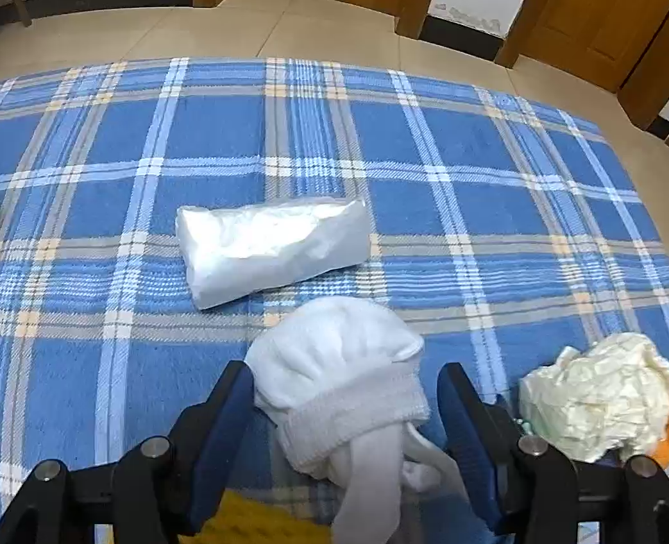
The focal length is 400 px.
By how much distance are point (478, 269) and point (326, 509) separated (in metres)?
0.12

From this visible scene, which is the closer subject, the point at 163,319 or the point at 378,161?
the point at 163,319

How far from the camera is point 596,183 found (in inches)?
9.32

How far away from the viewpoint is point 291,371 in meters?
0.11

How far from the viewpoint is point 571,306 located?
6.94 inches

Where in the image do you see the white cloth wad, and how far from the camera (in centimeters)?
(336, 377), 10.8 centimeters

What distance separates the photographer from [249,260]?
13.9cm

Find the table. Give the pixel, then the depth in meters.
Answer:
(419, 165), 0.209 meters

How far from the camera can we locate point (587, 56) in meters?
1.50

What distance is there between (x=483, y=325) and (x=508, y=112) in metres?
0.18

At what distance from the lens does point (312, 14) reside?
1406mm

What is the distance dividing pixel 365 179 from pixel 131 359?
13.8 cm

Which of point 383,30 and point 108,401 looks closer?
point 108,401

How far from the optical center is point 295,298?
15.8 cm

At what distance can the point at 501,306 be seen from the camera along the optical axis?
171mm

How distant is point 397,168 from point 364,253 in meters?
0.07

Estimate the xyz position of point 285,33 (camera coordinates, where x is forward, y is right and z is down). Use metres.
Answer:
(1.298, -0.193, -0.905)

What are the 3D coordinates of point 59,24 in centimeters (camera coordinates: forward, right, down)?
(124.7, -132.4, -116.6)
